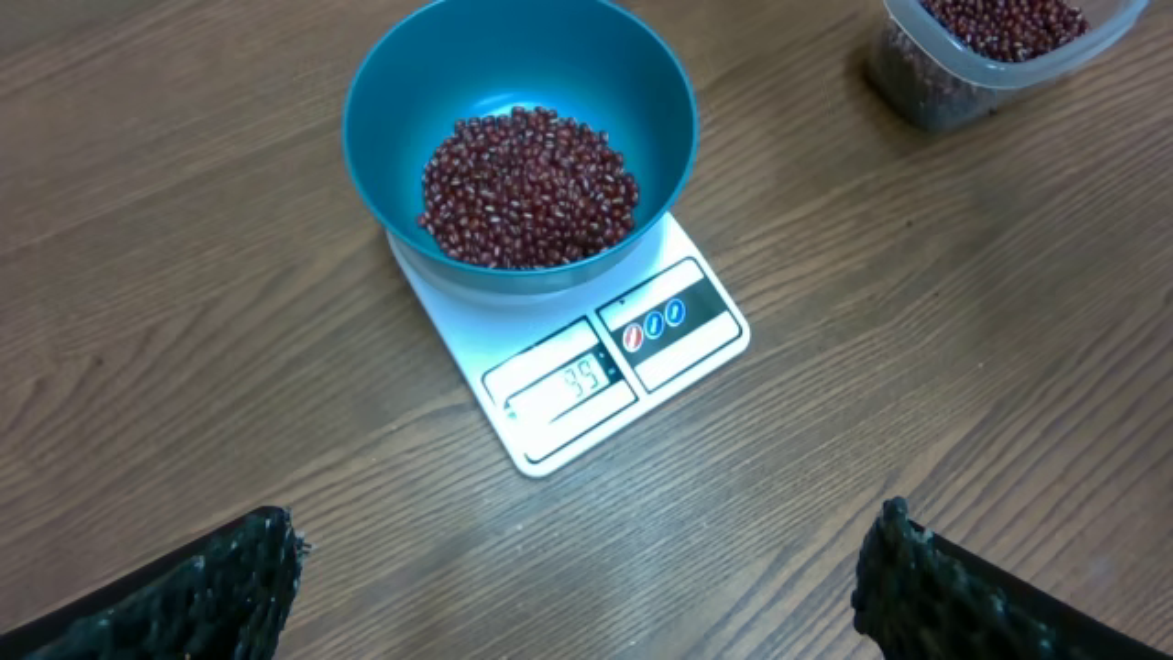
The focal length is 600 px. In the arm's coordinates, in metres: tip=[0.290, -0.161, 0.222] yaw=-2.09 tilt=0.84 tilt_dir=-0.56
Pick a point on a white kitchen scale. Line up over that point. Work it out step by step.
White kitchen scale: at (576, 356)
Going straight down, the gripper lands at: (566, 562)
Gap right in the picture: about 0.003 m
Gap up in the picture: about 0.105 m
Picture right, in the arm's axes = (cos(yaw), sin(yaw)) = (cos(-2.09), sin(-2.09)) = (-0.496, -0.868)
Picture up, in the arm's axes = (-sin(yaw), cos(yaw)) = (0.868, -0.496)
Move = gap right * picture right + gap up * picture up = 0.003 * (-0.496, -0.868) + 0.105 * (0.868, -0.496) = (0.090, -0.055) m
Goal = tip + move = (0.290, -0.161) + (0.090, -0.055) = (0.380, -0.216) m
Distance to move = sqrt(0.090^2 + (-0.055)^2) = 0.105 m
Already lined up (within 0.02 m)? 0.105 >= 0.02, so no
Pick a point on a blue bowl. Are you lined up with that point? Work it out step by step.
Blue bowl: at (479, 55)
Going straight down, the gripper lands at: (566, 562)
Gap right in the picture: about -0.056 m
Gap up in the picture: about 0.264 m
Picture right, in the arm's axes = (cos(yaw), sin(yaw)) = (cos(-2.09), sin(-2.09)) = (-0.496, -0.868)
Picture up, in the arm's axes = (-sin(yaw), cos(yaw)) = (0.868, -0.496)
Move = gap right * picture right + gap up * picture up = -0.056 * (-0.496, -0.868) + 0.264 * (0.868, -0.496) = (0.257, -0.082) m
Goal = tip + move = (0.290, -0.161) + (0.257, -0.082) = (0.547, -0.243) m
Distance to move = sqrt(0.257^2 + (-0.082)^2) = 0.270 m
Lined up (within 0.02 m)? 0.270 >= 0.02, so no
